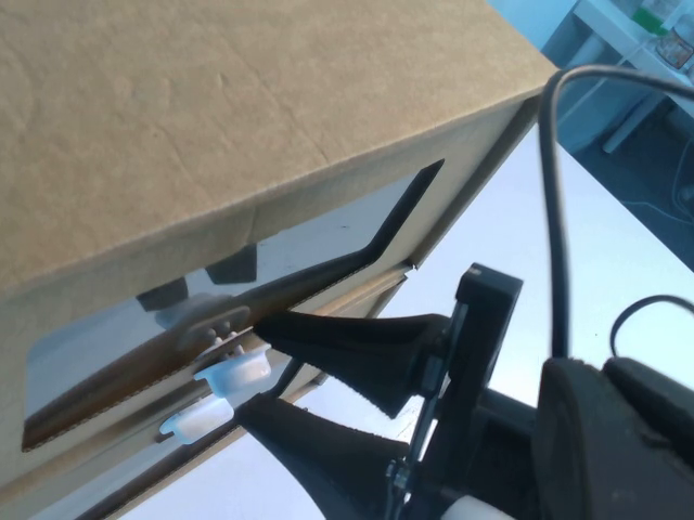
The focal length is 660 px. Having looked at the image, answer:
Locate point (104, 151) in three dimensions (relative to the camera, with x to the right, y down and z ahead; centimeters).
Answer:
(-5.8, -2.7, 15.6)

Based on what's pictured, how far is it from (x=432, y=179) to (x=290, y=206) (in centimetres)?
9.6

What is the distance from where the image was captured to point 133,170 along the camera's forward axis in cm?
15.6

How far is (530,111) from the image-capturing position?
276 millimetres

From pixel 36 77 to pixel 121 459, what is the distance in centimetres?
18.4

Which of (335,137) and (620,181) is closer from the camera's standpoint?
(335,137)

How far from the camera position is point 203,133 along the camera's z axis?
0.172 meters

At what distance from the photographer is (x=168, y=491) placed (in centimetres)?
40.3

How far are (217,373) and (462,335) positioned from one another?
106mm

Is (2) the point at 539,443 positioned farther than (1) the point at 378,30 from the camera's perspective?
No

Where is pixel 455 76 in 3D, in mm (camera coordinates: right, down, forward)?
(38, -69, 239)

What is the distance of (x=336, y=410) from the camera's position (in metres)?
0.473

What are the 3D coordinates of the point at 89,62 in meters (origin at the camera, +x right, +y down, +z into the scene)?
(-0.067, -0.053, 0.172)

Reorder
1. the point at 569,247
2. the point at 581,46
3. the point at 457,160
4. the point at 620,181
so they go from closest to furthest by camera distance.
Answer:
1. the point at 457,160
2. the point at 569,247
3. the point at 581,46
4. the point at 620,181

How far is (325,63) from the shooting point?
21.2cm

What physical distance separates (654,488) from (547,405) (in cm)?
3.9

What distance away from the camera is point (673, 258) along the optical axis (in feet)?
2.456

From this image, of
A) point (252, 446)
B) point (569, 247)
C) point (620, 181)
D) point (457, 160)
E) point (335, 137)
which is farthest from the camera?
point (620, 181)

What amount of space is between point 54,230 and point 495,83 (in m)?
0.171

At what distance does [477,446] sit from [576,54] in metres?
1.321

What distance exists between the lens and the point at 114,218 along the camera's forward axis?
0.482 ft

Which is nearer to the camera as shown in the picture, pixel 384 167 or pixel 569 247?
pixel 384 167

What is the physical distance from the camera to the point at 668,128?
107.42 inches
